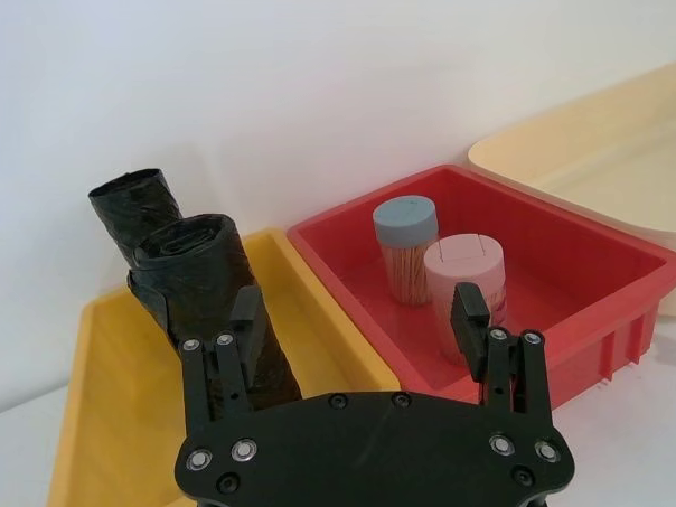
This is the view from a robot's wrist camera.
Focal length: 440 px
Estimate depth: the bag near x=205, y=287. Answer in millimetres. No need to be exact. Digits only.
205
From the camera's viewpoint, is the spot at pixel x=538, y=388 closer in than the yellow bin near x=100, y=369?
Yes.
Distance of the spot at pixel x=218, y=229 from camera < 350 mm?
Yes.
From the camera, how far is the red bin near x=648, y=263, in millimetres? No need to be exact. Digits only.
279
